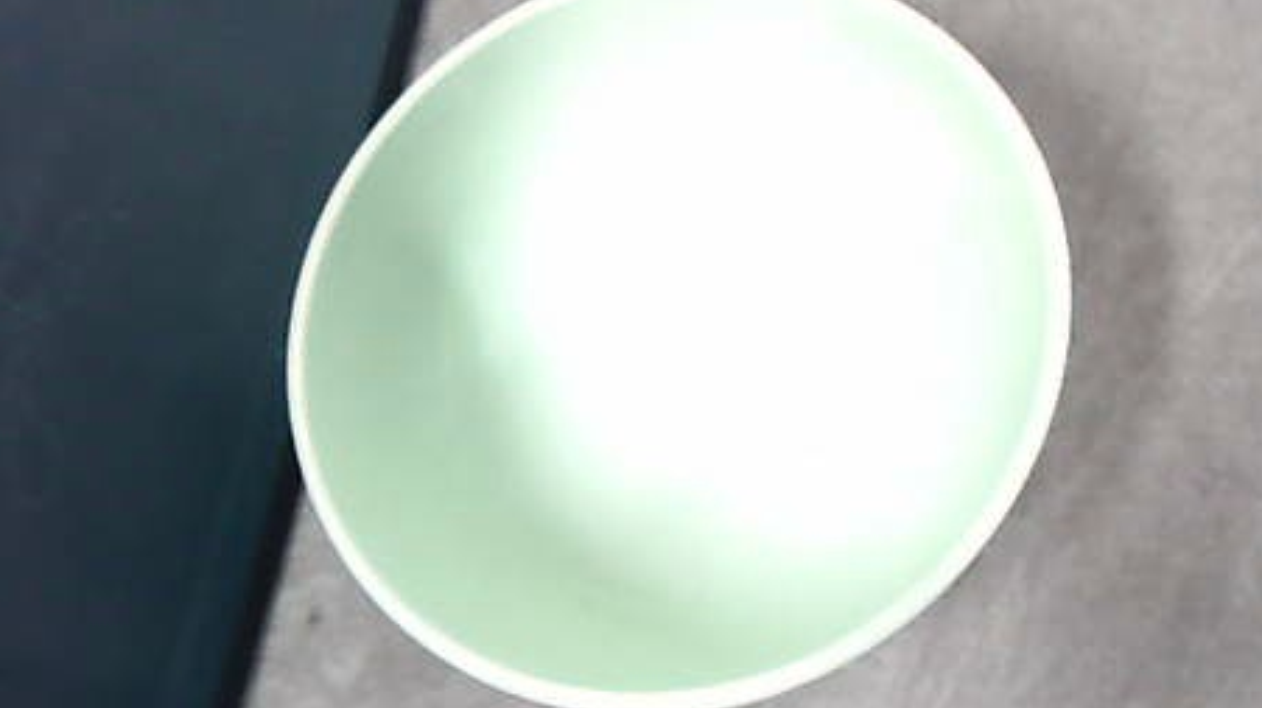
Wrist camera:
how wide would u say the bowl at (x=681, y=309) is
I'd put it at 5.3 in.

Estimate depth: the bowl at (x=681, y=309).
Depth: 10.9 in.

